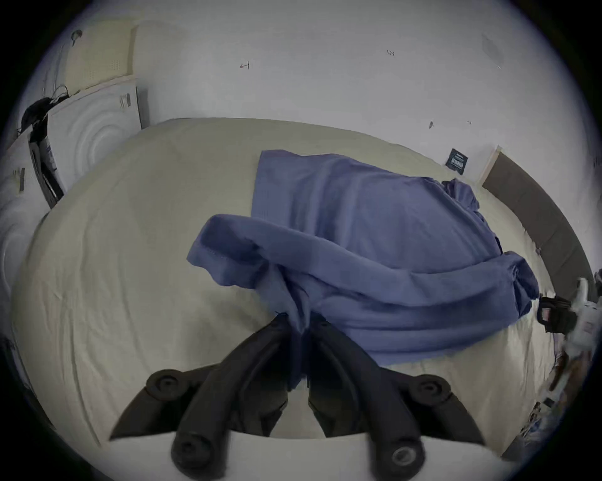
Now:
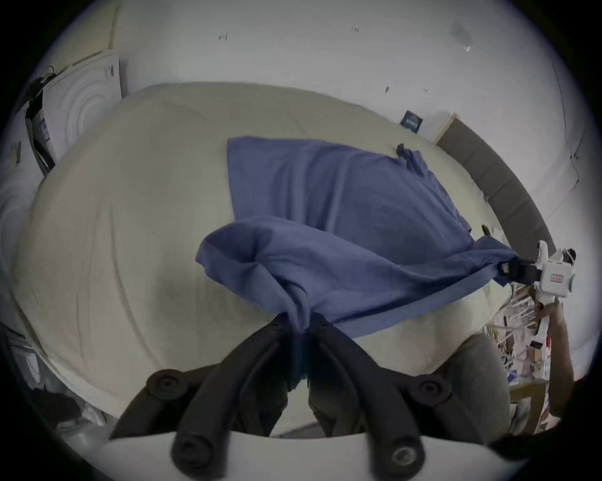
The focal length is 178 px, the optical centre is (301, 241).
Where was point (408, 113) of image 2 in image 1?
[453, 151]
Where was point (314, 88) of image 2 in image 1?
[351, 128]
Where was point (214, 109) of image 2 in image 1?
[219, 163]
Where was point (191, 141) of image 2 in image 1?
[166, 234]
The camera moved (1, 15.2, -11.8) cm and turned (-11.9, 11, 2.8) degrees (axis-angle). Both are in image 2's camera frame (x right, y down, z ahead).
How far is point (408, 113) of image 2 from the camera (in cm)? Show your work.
In image 1: (453, 151)
Lens distortion: too large to triangulate
Depth ≈ 87.1 cm
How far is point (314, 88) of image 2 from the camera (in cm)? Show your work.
In image 1: (351, 128)
Lens distortion: too large to triangulate
Depth ≈ 75.2 cm
